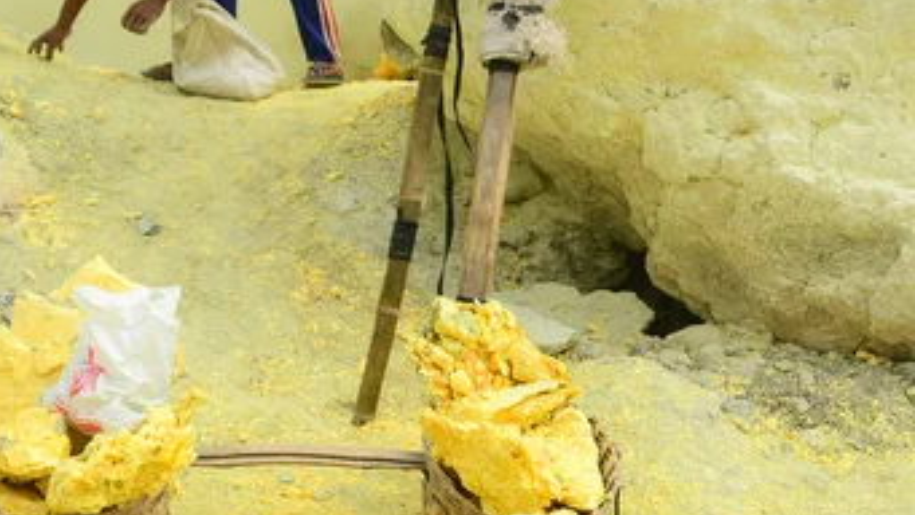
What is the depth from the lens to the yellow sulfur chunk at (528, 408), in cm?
246.9
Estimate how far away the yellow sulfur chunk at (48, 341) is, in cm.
260.2
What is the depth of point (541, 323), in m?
3.363
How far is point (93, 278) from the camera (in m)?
2.688
